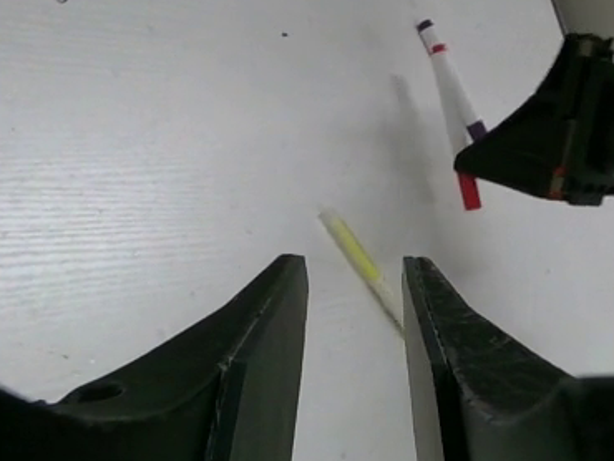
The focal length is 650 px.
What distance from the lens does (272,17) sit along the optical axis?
16.35 inches

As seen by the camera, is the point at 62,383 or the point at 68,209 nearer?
the point at 62,383

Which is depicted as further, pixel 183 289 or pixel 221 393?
pixel 183 289

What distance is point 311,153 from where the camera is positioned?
0.40 metres

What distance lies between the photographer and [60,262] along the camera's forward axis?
29.5 centimetres

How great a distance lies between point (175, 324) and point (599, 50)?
268 millimetres

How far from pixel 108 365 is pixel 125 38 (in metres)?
0.17

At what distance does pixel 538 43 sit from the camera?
0.65m

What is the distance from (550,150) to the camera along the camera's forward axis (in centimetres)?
37.3

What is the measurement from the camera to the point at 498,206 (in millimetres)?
516

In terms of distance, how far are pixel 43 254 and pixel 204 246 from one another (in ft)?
0.26

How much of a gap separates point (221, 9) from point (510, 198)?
28.2 centimetres

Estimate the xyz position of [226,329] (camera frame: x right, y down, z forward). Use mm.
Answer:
(-12, 15, 101)

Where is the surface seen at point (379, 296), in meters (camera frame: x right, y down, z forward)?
(0.046, 0.041, 0.406)

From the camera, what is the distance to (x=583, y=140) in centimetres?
35.0

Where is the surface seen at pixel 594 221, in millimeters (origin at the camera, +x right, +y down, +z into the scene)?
(284, -9, 614)

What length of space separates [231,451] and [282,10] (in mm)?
385

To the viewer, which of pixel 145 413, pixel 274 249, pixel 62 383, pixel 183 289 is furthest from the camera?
pixel 274 249

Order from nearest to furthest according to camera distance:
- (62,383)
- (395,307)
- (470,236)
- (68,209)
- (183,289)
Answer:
1. (62,383)
2. (68,209)
3. (183,289)
4. (395,307)
5. (470,236)

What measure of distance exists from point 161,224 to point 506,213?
302 millimetres

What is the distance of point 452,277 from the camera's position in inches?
17.93

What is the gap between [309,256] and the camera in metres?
0.38
